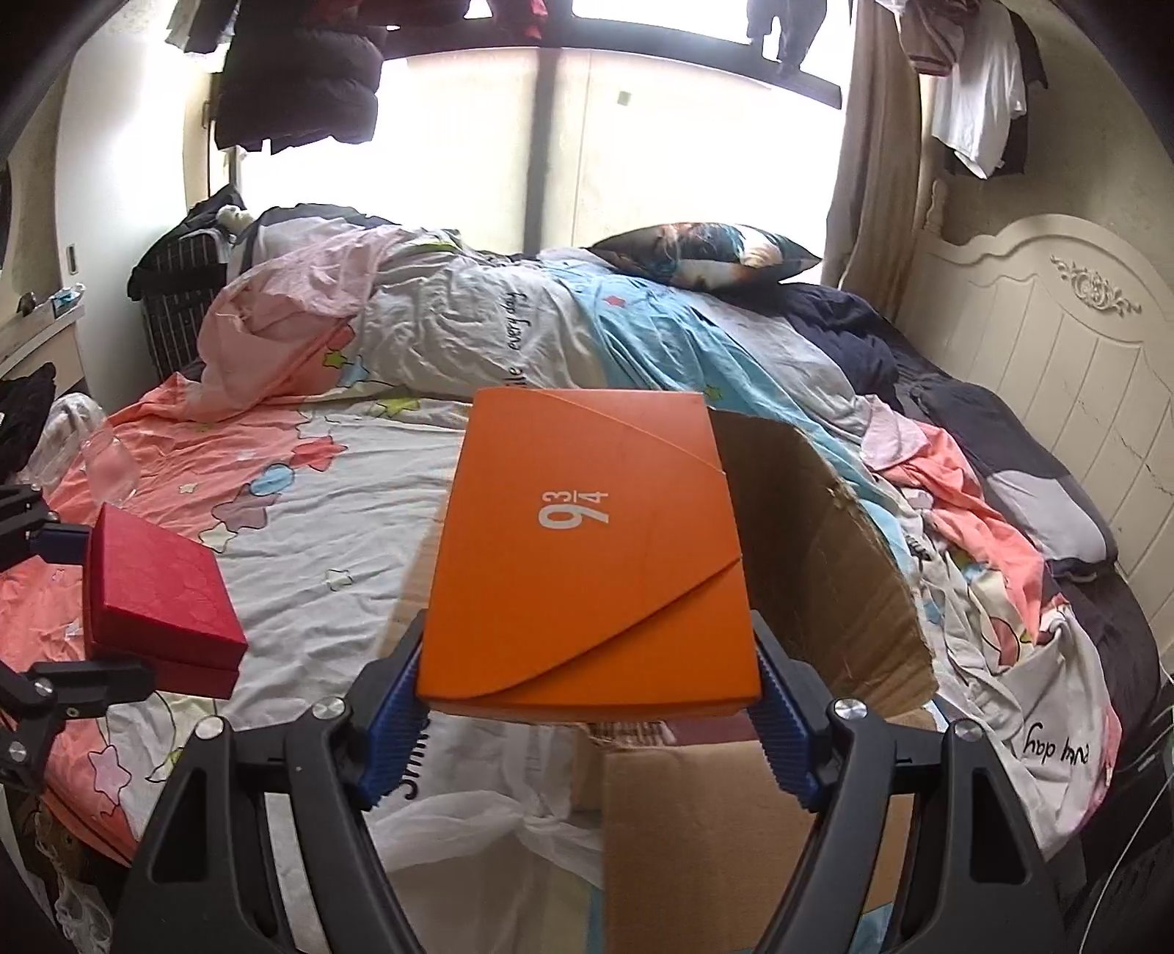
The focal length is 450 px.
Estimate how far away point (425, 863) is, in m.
0.195
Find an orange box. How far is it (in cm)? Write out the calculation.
Pixel: (594, 549)
Edges: (437, 553), (741, 559)
Apparent span = sqrt((741 - 437)^2 + (559 - 553)^2) = 304 px
Physical span ≈ 7.5 cm
Depth = focal length * physical span / apparent span = 450 * 7.5 / 304 = 11.1 cm
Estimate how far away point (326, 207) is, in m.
0.630
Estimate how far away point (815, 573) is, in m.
0.292
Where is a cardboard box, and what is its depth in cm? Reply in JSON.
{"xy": [823, 558], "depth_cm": 28.2}
